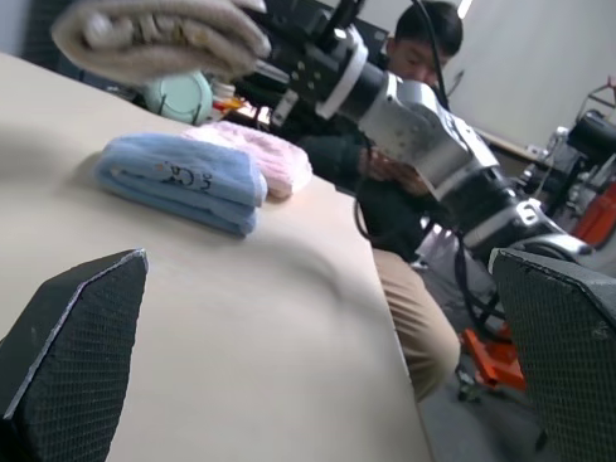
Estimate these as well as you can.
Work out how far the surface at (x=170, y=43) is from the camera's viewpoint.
approximately 38.5cm
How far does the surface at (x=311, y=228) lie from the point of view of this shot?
approximately 56.9cm
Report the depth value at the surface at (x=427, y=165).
approximately 43.2cm
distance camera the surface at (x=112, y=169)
approximately 44.2cm
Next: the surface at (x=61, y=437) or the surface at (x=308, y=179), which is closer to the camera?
the surface at (x=61, y=437)
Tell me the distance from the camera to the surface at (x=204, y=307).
approximately 33.7cm
